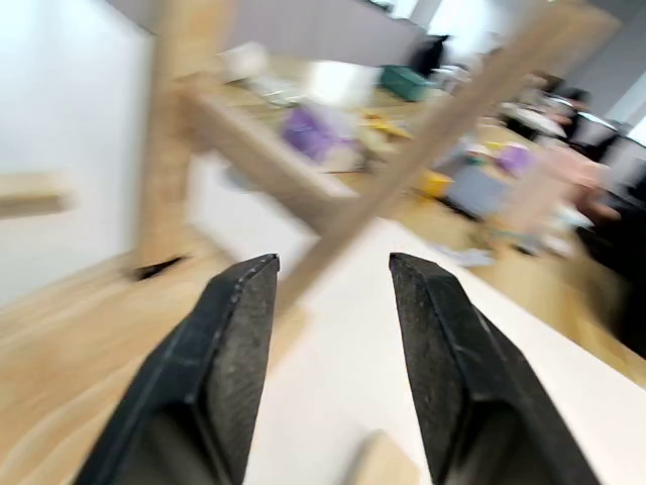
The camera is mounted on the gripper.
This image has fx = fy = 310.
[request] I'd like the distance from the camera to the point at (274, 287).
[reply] roughly 0.097 metres
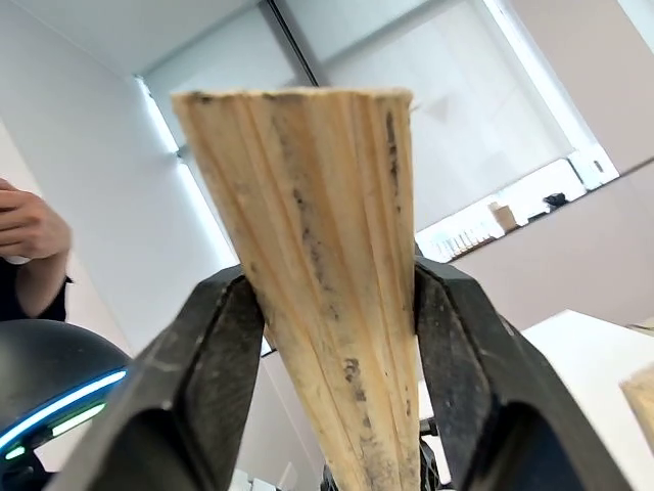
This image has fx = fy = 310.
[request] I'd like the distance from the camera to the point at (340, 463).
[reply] roughly 0.105 metres
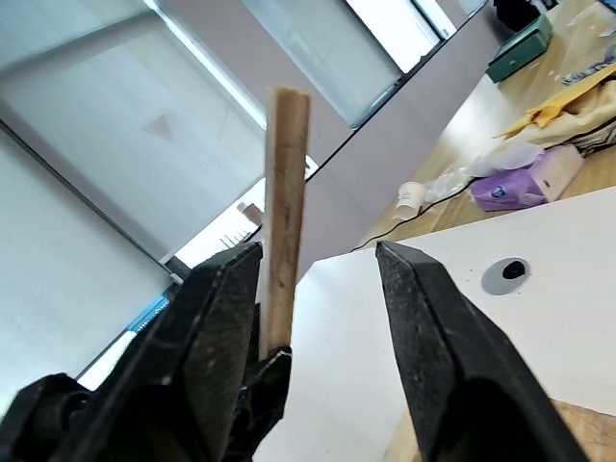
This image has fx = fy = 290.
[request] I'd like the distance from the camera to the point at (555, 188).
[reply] roughly 0.407 metres
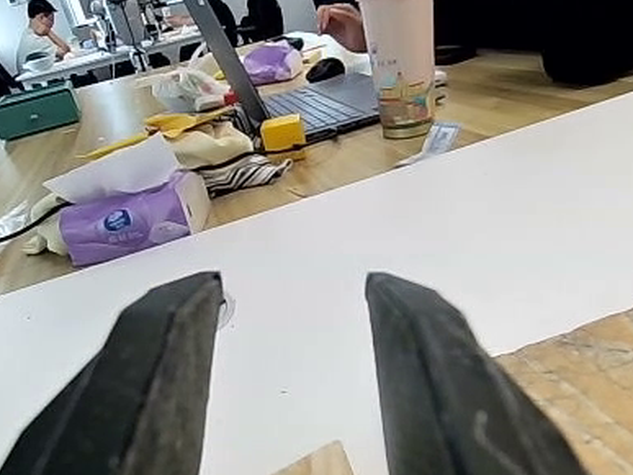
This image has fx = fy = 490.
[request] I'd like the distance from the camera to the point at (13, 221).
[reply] roughly 0.528 metres
